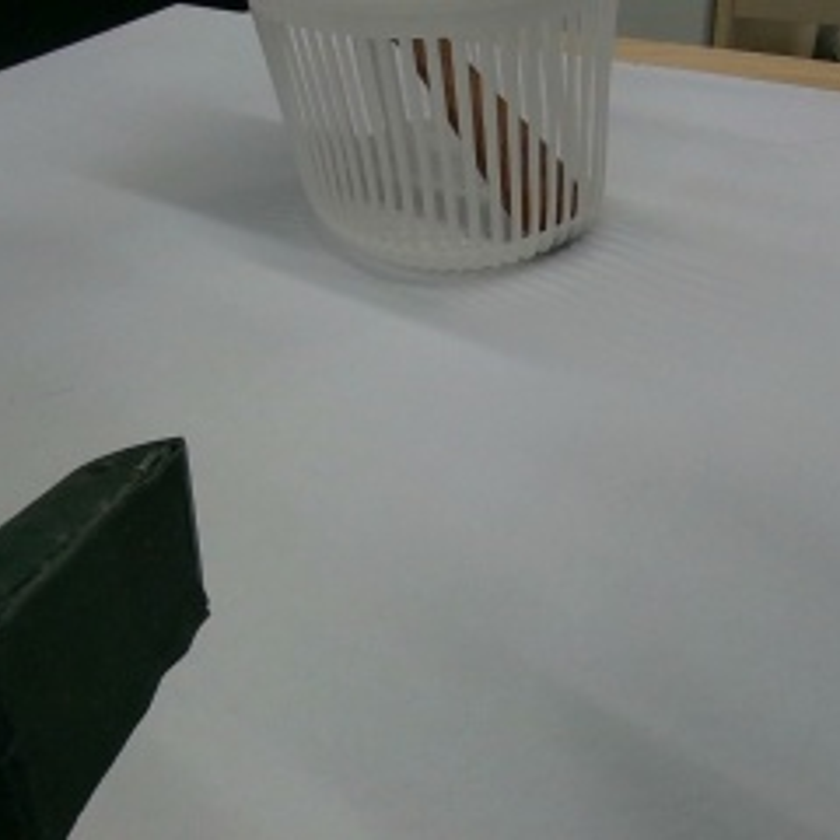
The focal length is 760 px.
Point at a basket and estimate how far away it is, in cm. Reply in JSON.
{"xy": [435, 173], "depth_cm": 25.0}
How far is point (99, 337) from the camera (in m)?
0.268
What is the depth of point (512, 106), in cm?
23.2
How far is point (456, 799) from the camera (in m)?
0.143
